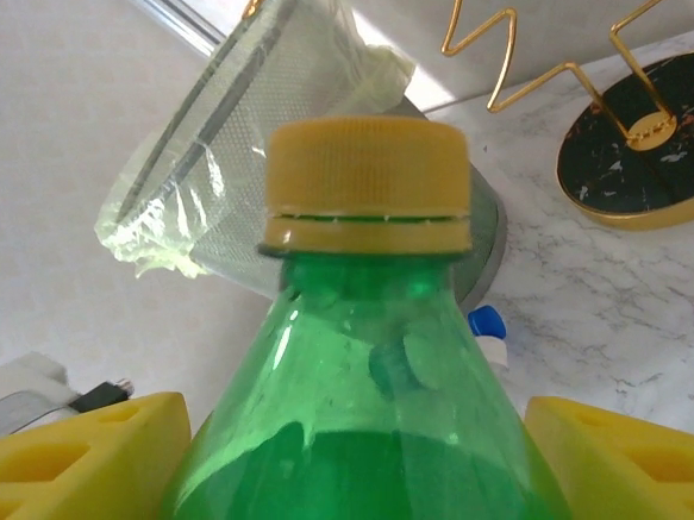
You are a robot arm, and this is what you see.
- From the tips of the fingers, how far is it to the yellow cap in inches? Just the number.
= 2.0
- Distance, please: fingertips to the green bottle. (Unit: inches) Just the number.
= 1.0
